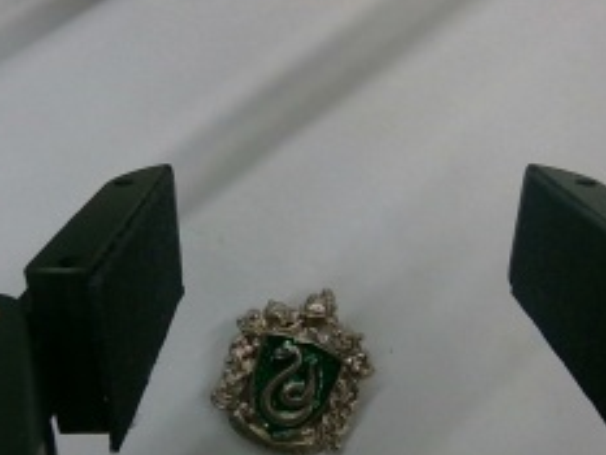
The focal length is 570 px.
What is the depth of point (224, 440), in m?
0.134
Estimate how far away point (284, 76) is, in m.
0.168
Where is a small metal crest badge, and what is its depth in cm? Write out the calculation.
Location: (295, 362)
Edges: (264, 442), (329, 289)
Size in pixels = √((329 − 264)² + (442 − 289)²) = 166 px
Actual size ≈ 3.9 cm
Depth = focal length × actual size ÷ size in pixels = 570 × 3.9 ÷ 166 = 13.4 cm
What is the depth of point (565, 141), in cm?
16.4
